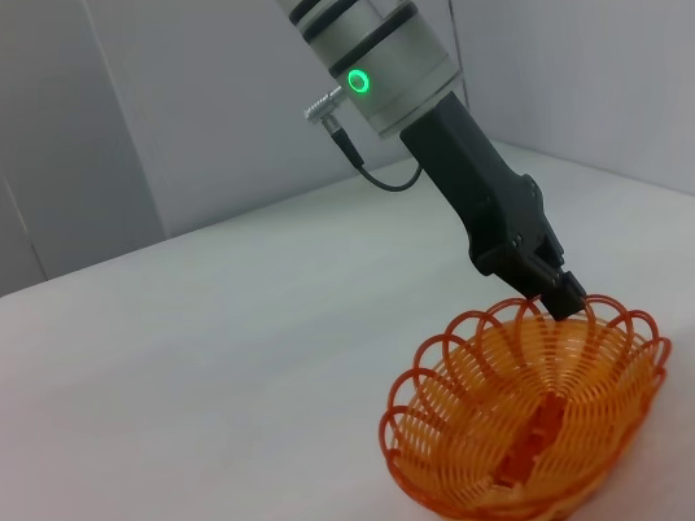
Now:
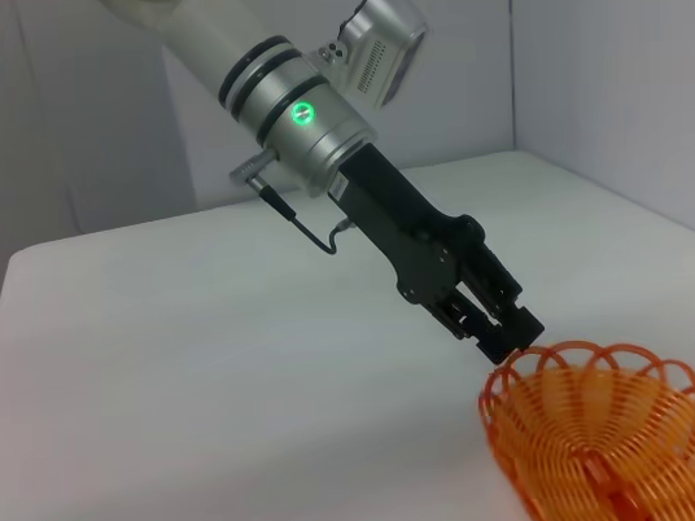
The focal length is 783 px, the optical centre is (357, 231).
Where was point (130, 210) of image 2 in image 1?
[98, 251]
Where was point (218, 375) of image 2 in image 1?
[213, 393]
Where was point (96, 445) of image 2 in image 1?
[98, 478]
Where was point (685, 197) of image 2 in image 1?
[649, 159]
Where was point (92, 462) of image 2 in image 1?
[96, 495]
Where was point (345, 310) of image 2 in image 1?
[332, 312]
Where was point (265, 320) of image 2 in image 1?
[252, 334]
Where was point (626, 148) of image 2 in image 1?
[585, 120]
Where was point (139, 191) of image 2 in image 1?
[105, 230]
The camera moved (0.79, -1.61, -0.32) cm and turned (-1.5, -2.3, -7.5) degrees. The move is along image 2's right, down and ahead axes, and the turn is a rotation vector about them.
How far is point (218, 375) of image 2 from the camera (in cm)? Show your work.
Same point in image 1: (213, 393)
Lens distortion: small
Corrected for the turn = (213, 393) rotated by (1.5, 2.3, 7.5) degrees = (227, 353)
Disparity in y = 353 - 375 = -22 px
Pixels from centre = 353 - 231 = 122 px
Depth = (focal length * move down - pixels from centre * move ahead) / disparity = (783 * (-1.61) - 122 * (-0.32)) / (-22) = (-1260.63 - (-39.04)) / (-22) = -1221.59 / (-22) = 55.5 cm
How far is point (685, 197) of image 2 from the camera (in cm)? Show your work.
Same point in image 1: (649, 159)
Lens distortion: small
Corrected for the turn = (649, 159) rotated by (1.5, 2.3, 7.5) degrees = (694, 179)
Disparity in y = 179 - 197 = -18 px
Pixels from centre = 179 - 231 = -52 px
Depth = (focal length * move down - pixels from centre * move ahead) / disparity = (783 * (-1.61) - (-52) * (-0.32)) / (-18) = (-1260.63 - 16.64) / (-18) = -1277.27 / (-18) = 71.0 cm
